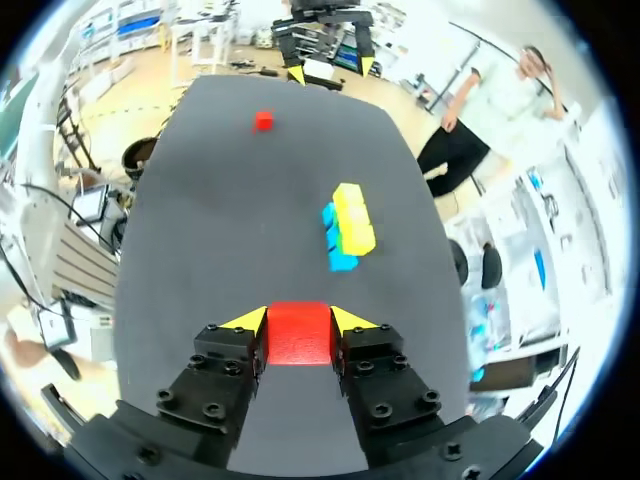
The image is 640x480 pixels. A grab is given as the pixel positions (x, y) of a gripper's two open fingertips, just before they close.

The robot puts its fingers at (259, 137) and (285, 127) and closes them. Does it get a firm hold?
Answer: No

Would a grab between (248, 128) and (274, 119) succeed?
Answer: Yes

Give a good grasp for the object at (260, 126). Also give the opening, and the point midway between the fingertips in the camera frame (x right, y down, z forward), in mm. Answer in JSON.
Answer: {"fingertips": [[251, 123], [273, 123]], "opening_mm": 51, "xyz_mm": [-94, -238, 410]}

